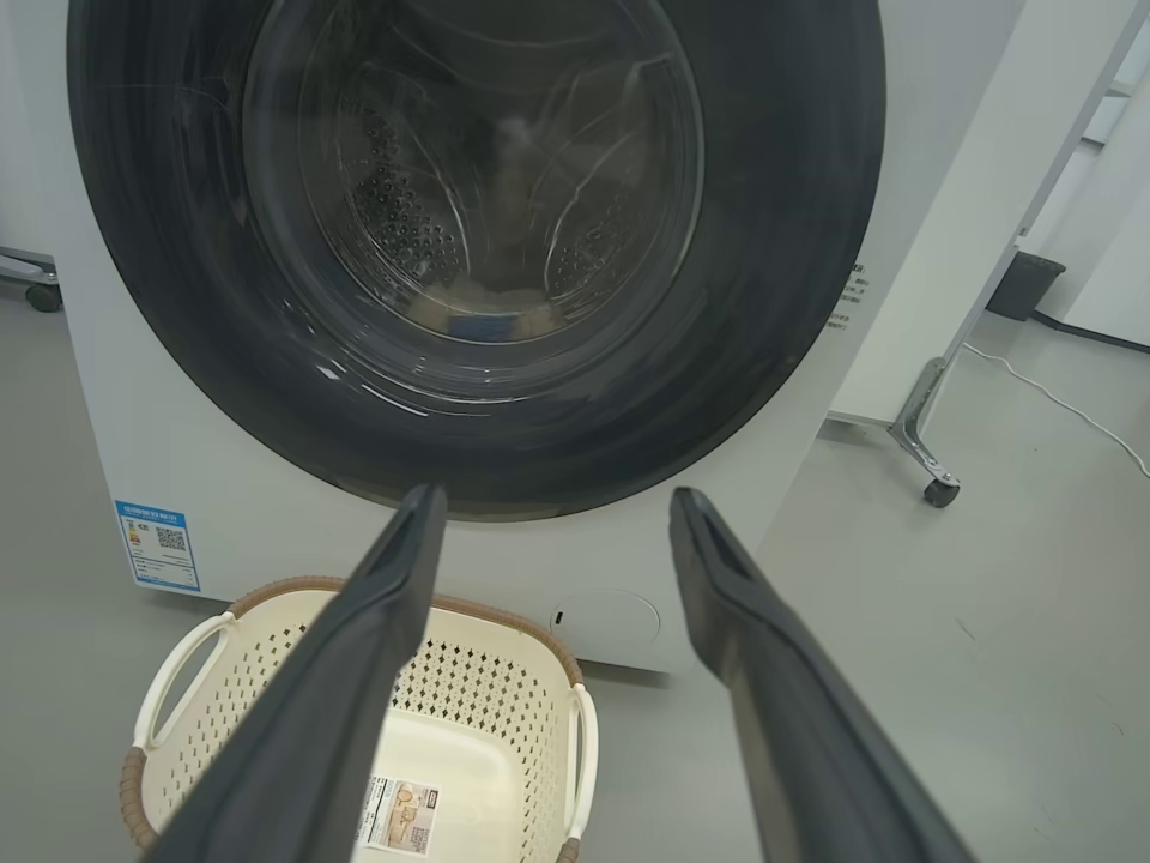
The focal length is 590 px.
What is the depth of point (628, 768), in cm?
54.4
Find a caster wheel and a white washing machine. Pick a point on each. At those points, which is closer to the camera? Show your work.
Caster wheel: pixel (940, 493), depth: about 107.6 cm
White washing machine: pixel (461, 225), depth: about 42.2 cm
Depths: 42.2 < 107.6
Closer to the camera: white washing machine
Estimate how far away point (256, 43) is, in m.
0.338
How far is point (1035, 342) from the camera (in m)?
2.455
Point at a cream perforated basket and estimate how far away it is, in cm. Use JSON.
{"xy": [488, 735], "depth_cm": 52.4}
